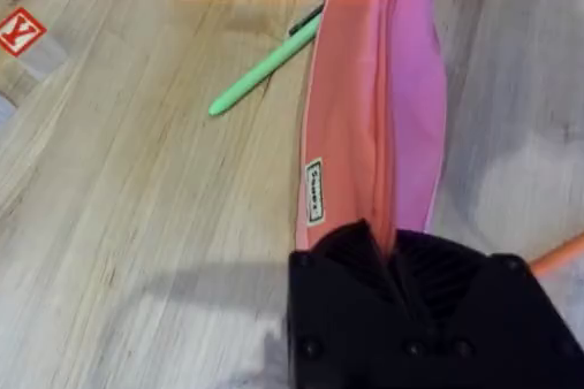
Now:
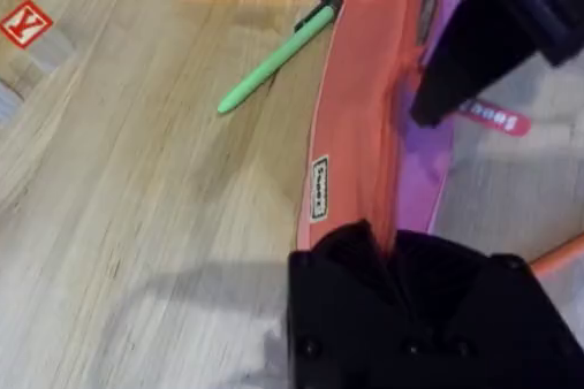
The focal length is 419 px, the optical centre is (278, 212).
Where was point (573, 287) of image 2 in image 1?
[570, 286]
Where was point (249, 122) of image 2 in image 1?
[244, 127]
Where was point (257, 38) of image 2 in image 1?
[251, 43]
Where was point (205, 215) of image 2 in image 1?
[201, 221]
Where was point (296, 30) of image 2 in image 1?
[291, 34]
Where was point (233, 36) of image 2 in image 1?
[227, 41]
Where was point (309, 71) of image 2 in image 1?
[303, 76]
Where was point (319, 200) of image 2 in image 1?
[315, 203]
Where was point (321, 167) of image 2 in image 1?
[315, 170]
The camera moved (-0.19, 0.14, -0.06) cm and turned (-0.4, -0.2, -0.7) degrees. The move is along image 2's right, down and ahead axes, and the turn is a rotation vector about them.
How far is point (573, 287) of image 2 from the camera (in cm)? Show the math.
Match in image 1: (570, 286)
Lens distortion: small
With the camera's turn undone = (570, 286) rotated by (0.4, 0.2, 0.7) degrees = (571, 287)
Disparity in x = 571 - 573 = -2 px, too small to triangulate
Estimated depth: about 26.5 cm
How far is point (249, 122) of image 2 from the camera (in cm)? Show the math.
Match in image 1: (244, 127)
Lens distortion: small
With the camera's turn undone = (244, 127) rotated by (0.4, 0.2, 0.7) degrees = (246, 124)
Disparity in x = 246 - 249 = -3 px, too small to triangulate
Estimated depth: about 29.9 cm
